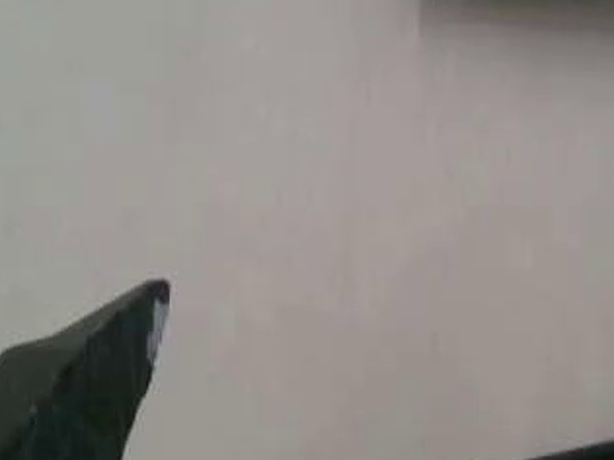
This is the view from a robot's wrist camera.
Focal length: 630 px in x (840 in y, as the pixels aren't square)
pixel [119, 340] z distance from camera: 11.3cm
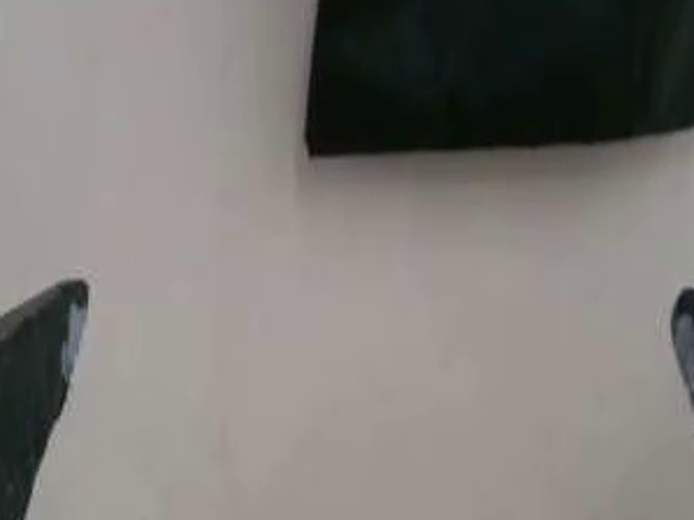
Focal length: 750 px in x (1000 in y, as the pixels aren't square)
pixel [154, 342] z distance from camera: 48.1cm
